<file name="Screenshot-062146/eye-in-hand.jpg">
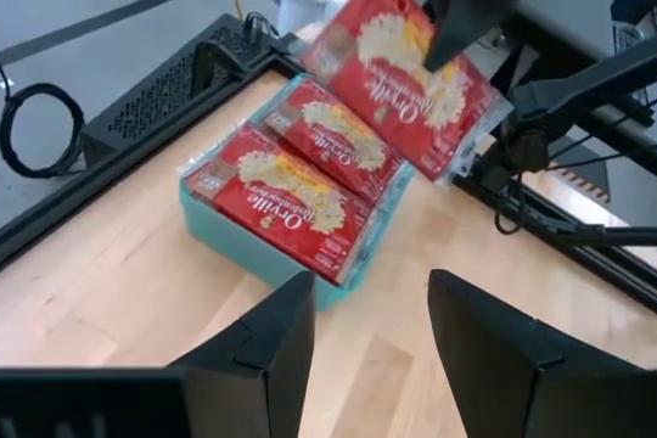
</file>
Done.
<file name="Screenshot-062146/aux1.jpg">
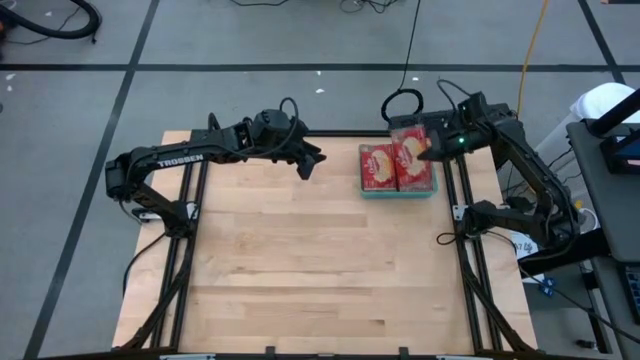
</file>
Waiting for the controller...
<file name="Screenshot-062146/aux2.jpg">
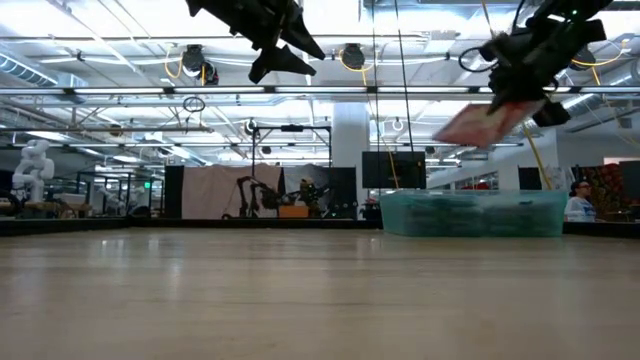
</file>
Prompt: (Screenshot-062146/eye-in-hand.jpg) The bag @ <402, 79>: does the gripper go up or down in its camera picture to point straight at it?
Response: Up, in its own frame.

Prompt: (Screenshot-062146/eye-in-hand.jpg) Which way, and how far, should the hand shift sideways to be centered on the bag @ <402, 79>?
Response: About 42 mm to the right.

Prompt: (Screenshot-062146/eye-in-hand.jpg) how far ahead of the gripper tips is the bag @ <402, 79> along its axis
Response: Something like 253 mm.

